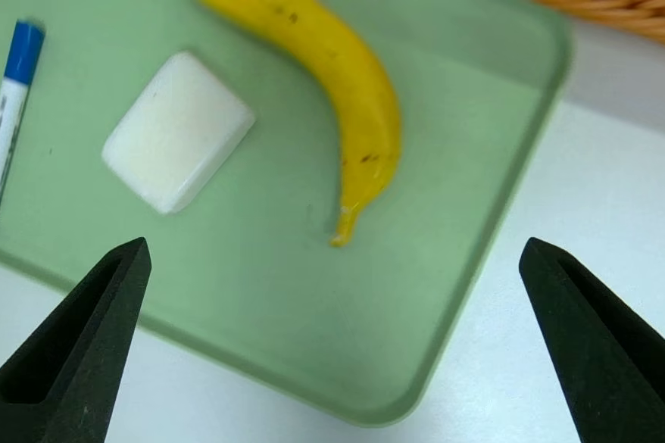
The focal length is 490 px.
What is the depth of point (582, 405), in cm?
9.2
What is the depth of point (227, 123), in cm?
28.5
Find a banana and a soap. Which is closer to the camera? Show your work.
Banana: at (295, 23), depth ≈ 26.2 cm
Soap: at (177, 135), depth ≈ 29.0 cm
Depths: 26.2 < 29.0
Closer to the camera: banana
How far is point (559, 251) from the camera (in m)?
0.108
